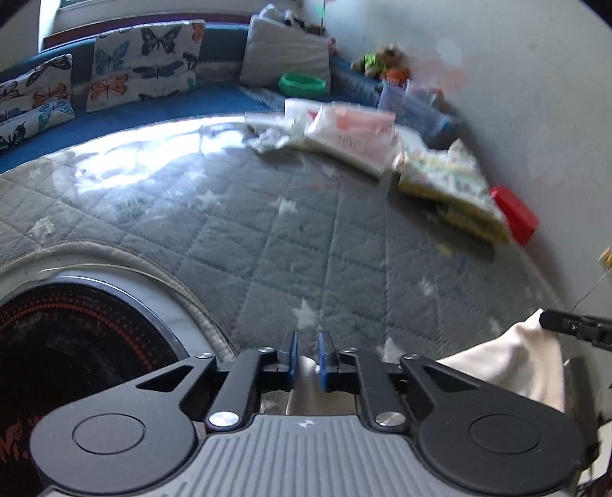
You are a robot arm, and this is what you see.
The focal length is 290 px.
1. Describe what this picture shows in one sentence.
A black two-fingered gripper is over a surface with a grey quilted, star-patterned cover, with a round black cooktop on the left, plastic packets towards the back, and a blue seat with butterfly-print cushions behind.
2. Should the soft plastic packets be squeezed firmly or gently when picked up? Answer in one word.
Gently
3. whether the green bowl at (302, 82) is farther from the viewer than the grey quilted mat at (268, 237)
Yes
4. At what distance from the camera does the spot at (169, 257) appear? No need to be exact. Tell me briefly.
0.20 m or so.
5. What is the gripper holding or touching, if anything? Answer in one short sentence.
Its fingertips are at a pale cloth, but it's not clear whether they are gripping it.
